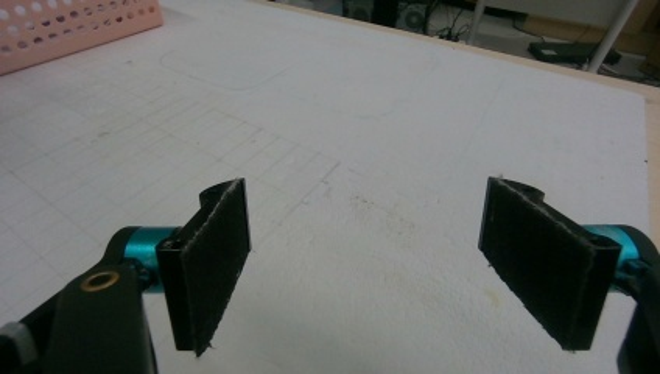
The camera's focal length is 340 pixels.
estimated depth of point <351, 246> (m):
0.201
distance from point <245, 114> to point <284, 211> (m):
0.123
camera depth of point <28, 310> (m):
0.171
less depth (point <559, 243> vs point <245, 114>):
point <559, 243>
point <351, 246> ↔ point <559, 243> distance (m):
0.136
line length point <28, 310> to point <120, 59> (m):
0.314
